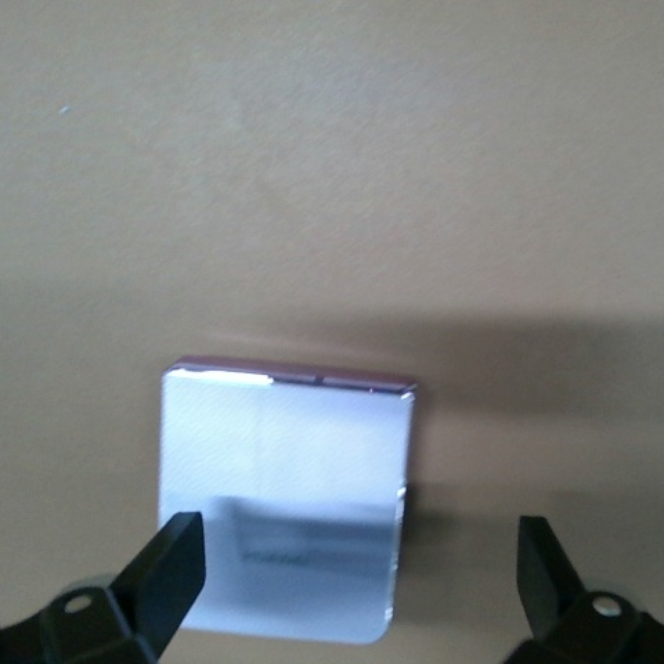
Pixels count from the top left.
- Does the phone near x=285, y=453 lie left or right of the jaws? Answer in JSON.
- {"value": "left"}
